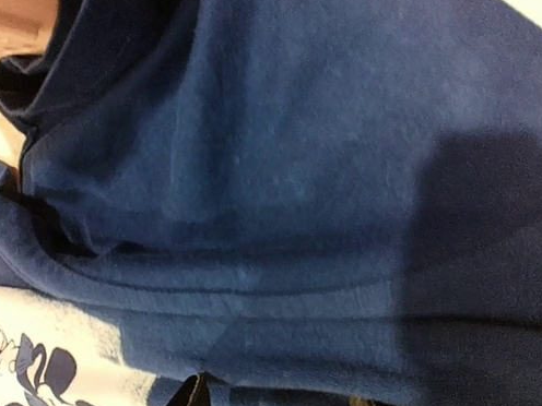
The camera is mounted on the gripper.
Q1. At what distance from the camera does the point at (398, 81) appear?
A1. Approximately 8.3 centimeters.

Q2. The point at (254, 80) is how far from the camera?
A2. Depth: 9.9 centimeters.

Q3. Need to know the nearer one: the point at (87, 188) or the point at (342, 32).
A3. The nearer one is the point at (342, 32).

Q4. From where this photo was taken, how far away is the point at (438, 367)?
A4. Estimated at 8.1 centimeters.

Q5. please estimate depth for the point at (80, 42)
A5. Its depth is about 8.7 centimeters.

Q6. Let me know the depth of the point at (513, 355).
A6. Close to 7.3 centimeters.

